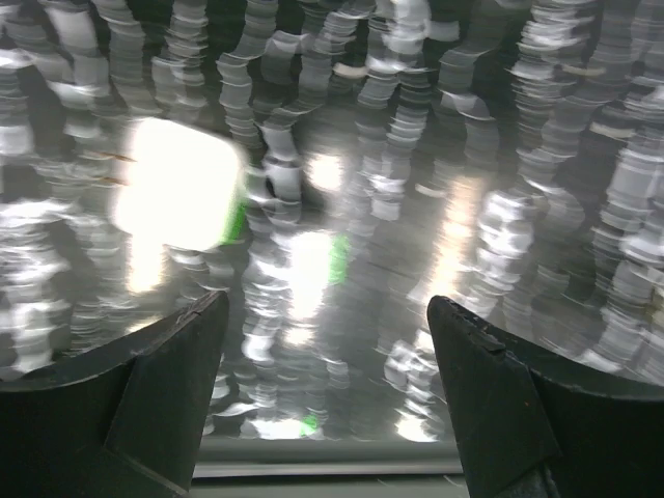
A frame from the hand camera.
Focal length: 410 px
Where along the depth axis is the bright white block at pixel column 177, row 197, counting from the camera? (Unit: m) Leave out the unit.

0.236

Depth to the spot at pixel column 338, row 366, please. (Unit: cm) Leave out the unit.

29.2

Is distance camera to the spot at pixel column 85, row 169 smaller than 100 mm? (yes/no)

No

